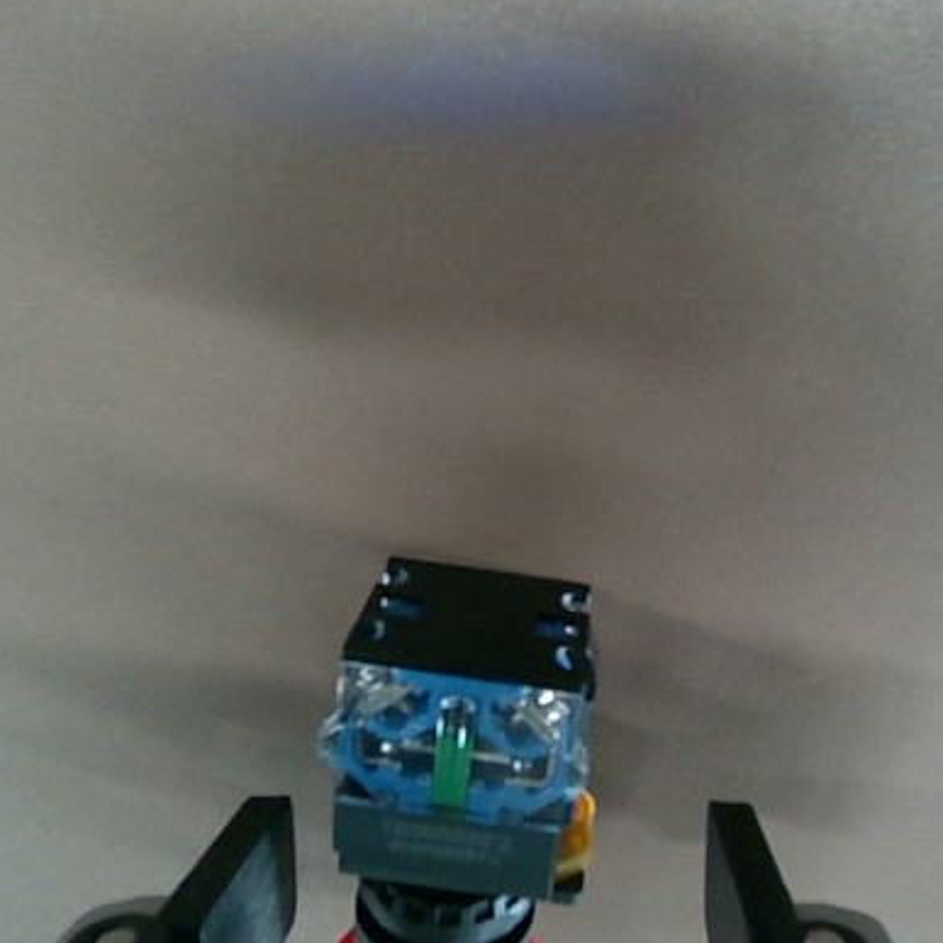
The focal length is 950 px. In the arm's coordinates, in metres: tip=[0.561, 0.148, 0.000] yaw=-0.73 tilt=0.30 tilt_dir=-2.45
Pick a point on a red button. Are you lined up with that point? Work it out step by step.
Red button: pixel (456, 827)
Where the gripper would land: (506, 841)
Gap right in the picture ≈ -0.004 m
Gap up in the picture ≈ 0.025 m
Picture right, in the arm's axes = (cos(yaw), sin(yaw)) = (cos(-0.73), sin(-0.73)) = (0.745, -0.667)
Picture up, in the arm's axes = (-sin(yaw), cos(yaw)) = (0.667, 0.745)
Move = gap right × picture right + gap up × picture up = -0.004 × (0.745, -0.667) + 0.025 × (0.667, 0.745) = (0.014, 0.021) m
Goal = tip + move = (0.561, 0.148) + (0.014, 0.021) = (0.575, 0.169) m
Length of the move = √(0.014² + 0.021²) = 0.025 m
Lined up (within 0.02 m)? 0.025 ≥ 0.02, so no
